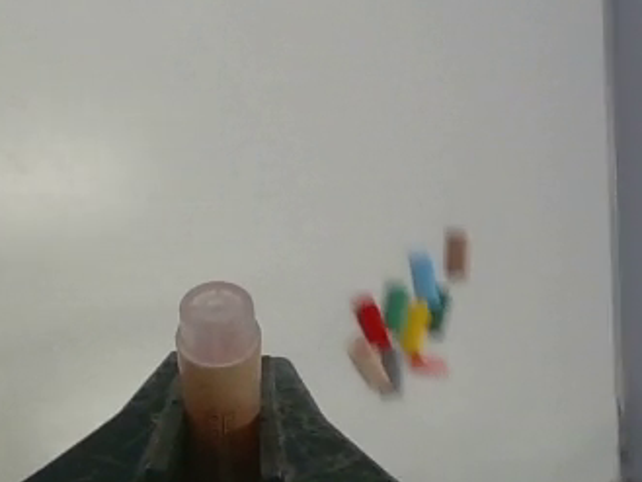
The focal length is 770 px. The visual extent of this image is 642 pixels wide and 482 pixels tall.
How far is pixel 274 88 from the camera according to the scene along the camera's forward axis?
40.3 cm

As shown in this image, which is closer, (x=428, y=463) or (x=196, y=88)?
(x=196, y=88)

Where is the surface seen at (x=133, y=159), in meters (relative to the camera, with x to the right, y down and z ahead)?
(-0.084, -0.036, 0.338)

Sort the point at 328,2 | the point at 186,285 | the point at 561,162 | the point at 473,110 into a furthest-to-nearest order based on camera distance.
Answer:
the point at 561,162
the point at 473,110
the point at 328,2
the point at 186,285

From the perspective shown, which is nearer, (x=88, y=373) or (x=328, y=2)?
(x=88, y=373)

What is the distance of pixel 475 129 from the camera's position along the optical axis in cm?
54.2

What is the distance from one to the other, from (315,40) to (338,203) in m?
0.091

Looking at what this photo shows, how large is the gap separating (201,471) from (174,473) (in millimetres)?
27

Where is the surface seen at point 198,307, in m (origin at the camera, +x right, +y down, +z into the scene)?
(-0.018, 0.010, 0.108)

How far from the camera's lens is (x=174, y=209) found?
353mm

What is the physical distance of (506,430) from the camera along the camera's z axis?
563 millimetres

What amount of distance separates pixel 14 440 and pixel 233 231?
0.144m

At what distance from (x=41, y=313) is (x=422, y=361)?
0.258m

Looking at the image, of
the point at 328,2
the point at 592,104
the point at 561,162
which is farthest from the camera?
the point at 592,104

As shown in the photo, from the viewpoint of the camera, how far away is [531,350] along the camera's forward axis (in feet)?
1.943

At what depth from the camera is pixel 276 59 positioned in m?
0.405

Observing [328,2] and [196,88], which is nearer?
[196,88]

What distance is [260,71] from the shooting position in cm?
39.6

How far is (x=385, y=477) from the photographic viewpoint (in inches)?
3.36

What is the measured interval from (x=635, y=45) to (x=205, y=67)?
0.527m

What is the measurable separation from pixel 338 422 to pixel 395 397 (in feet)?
0.171

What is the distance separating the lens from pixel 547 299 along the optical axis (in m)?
0.612

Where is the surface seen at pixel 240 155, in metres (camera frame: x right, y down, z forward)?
(-0.041, -0.043, 0.385)
